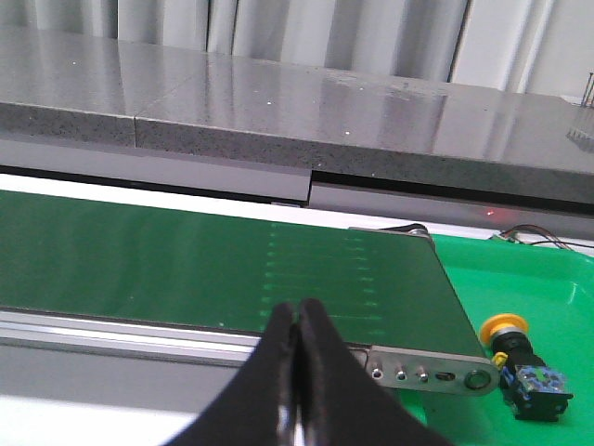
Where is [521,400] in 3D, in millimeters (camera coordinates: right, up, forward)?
(160, -132, 325)

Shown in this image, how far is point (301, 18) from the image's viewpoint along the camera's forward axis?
1100 mm

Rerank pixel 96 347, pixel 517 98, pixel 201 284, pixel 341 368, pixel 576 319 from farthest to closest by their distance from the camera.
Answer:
pixel 517 98 > pixel 576 319 > pixel 201 284 > pixel 96 347 > pixel 341 368

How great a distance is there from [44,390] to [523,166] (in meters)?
0.551

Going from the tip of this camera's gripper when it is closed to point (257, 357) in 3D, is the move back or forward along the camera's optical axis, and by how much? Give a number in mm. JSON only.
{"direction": "back", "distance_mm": 31}

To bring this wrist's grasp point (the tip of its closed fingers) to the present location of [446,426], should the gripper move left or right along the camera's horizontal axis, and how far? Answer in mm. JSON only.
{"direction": "right", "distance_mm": 101}

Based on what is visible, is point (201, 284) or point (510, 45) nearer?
point (201, 284)

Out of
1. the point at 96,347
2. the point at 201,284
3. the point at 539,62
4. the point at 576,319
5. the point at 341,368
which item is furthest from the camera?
the point at 539,62

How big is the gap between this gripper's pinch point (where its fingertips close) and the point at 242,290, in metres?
0.203

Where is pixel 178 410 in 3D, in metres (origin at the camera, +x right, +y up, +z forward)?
(-0.077, -0.132, 0.307)

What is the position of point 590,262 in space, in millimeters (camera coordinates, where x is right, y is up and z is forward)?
(317, -54, 492)

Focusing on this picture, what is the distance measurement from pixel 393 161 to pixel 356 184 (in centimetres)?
6.7

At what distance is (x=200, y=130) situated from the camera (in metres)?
0.560

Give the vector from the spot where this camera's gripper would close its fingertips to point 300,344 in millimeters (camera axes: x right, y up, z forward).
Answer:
(-2, 6, -26)

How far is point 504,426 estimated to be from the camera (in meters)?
0.321

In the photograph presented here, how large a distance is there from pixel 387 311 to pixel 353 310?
0.078 feet

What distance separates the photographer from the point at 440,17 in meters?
1.106

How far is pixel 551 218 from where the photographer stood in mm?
610

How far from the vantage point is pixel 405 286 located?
34.3 cm

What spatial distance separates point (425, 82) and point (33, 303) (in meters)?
1.011

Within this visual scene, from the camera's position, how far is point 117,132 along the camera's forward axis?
1.848 ft

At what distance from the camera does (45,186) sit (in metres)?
0.562

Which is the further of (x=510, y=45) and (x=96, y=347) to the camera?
(x=510, y=45)

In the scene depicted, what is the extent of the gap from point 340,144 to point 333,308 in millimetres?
297

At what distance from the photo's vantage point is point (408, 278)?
35.3 cm

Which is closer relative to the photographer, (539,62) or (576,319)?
(576,319)

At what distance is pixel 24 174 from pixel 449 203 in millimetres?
558
